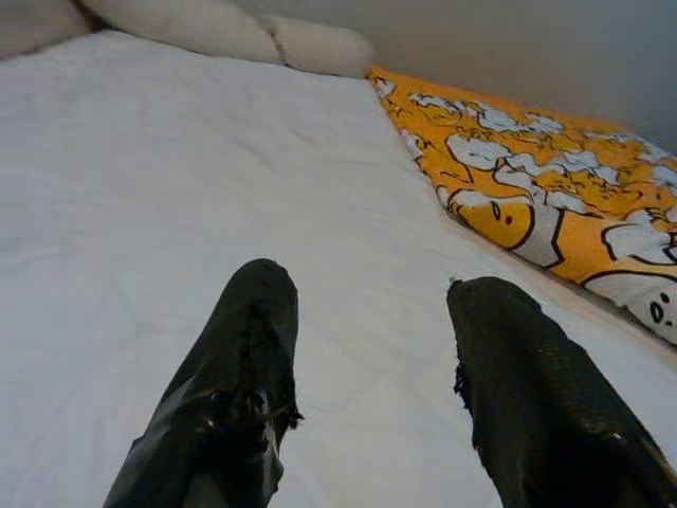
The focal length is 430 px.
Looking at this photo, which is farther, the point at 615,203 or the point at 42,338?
the point at 615,203

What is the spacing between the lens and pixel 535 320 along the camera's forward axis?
0.076 meters

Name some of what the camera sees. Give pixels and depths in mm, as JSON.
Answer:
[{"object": "orange blanket", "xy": [529, 179], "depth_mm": 742}, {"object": "mattress", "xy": [160, 189], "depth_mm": 516}]

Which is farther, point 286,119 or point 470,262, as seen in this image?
point 286,119

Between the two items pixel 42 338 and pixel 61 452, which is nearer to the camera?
pixel 61 452

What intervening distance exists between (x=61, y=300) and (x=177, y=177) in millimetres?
241

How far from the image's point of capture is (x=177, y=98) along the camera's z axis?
0.773m

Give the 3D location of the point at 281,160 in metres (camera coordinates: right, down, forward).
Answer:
(-0.083, -0.139, 0.654)

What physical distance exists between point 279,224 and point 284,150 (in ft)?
0.718

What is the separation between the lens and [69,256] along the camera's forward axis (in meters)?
0.390

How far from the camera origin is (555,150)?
92.5cm

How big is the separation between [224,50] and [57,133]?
0.596 meters

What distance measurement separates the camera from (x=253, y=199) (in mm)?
543

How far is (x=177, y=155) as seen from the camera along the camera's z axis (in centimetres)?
59.7

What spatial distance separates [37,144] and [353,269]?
0.431 metres

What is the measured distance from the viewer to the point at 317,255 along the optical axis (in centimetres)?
47.4

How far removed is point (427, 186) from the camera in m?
0.675

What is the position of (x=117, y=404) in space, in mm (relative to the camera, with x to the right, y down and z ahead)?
(-147, 102, 289)
